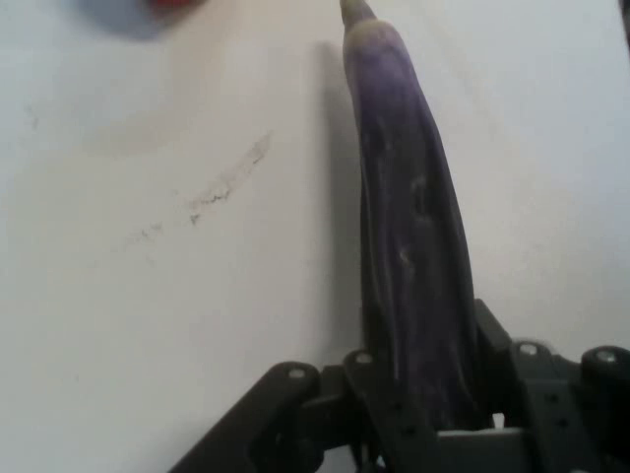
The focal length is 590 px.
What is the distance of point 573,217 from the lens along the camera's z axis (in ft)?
0.841

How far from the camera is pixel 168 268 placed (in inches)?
9.60

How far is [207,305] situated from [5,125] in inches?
4.58

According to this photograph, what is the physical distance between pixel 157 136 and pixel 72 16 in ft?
0.228

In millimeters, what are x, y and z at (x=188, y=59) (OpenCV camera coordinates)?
(-56, -78, 266)

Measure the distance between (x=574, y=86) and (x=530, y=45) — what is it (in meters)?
0.027

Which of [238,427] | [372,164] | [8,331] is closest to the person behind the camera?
[238,427]

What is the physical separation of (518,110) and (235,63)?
12.8 centimetres

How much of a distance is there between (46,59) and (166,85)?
5.3 centimetres

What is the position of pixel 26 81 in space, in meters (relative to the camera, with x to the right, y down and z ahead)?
(-0.125, -0.067, 0.260)

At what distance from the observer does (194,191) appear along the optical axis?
252mm

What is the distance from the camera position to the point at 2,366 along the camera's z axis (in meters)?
0.232

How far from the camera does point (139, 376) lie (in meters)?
0.234

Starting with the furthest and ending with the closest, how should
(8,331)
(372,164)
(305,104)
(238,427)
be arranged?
1. (305,104)
2. (8,331)
3. (372,164)
4. (238,427)

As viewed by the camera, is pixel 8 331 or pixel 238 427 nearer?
pixel 238 427

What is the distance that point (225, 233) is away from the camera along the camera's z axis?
0.815 feet

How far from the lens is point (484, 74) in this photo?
0.270m

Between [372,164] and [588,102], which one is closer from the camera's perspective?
[372,164]

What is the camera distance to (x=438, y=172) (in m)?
0.172

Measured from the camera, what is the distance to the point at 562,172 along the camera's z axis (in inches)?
10.28

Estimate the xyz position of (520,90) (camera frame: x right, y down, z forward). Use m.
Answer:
(0.092, -0.065, 0.269)

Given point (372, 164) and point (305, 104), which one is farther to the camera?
point (305, 104)

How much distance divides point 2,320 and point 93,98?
0.100 metres
